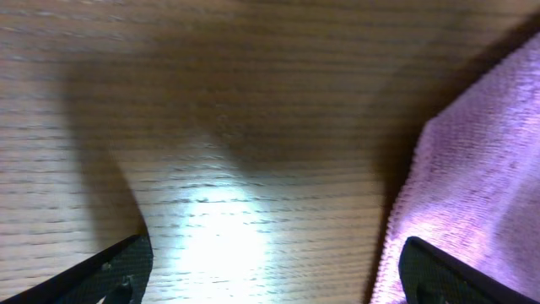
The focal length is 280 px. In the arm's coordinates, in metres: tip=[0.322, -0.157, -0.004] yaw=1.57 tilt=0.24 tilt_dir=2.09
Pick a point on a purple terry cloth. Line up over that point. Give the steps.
Purple terry cloth: at (467, 205)
Spot straight below the gripper: (264, 234)
Offset right in the image ~ 0.082 m
Offset up in the image ~ 0.008 m
Image right, in the arm's axes = (cos(yaw), sin(yaw)) = (cos(1.57), sin(1.57)) = (0.001, 1.000)
Image up, in the arm's axes = (-sin(yaw), cos(yaw)) = (-1.000, 0.001)
Move = offset right * image right + offset up * image up = 0.082 * (0.001, 1.000) + 0.008 * (-1.000, 0.001) = (-0.008, 0.082) m
Goal = tip + move = (0.322, -0.157) + (-0.008, 0.082) = (0.314, -0.075) m
Distance to move = sqrt((-0.008)**2 + 0.082**2) = 0.082 m
Lined up to begin with (within 0.02 m)? 0.082 >= 0.02, so no
